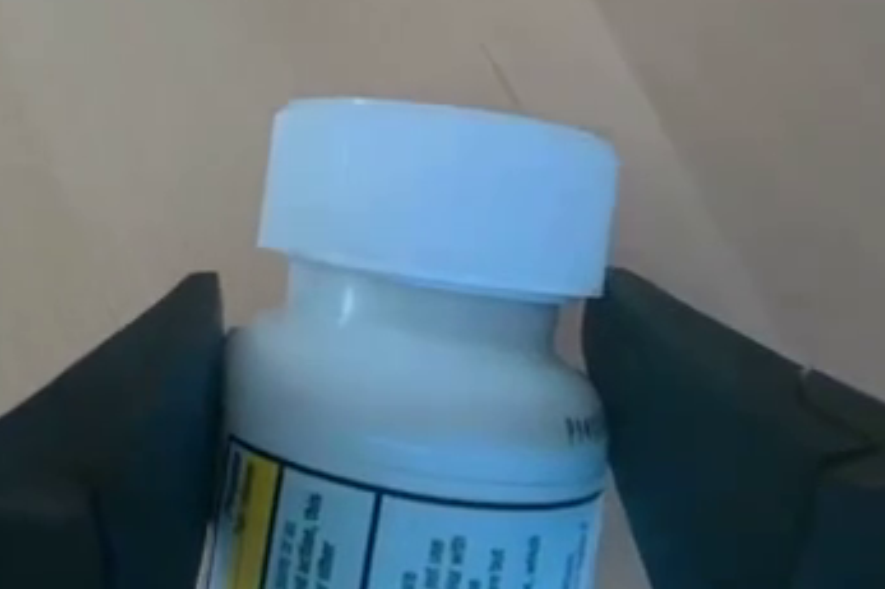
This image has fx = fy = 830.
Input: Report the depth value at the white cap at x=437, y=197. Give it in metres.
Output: About 0.085 metres.
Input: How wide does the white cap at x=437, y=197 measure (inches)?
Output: About 0.7 inches.
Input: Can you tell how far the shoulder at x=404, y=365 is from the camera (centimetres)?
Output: Estimated at 8.5 centimetres.
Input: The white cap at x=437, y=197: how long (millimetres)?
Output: Estimated 40 millimetres.
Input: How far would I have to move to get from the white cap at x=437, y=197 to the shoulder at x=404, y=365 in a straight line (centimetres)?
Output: Around 1.8 centimetres, point to point.
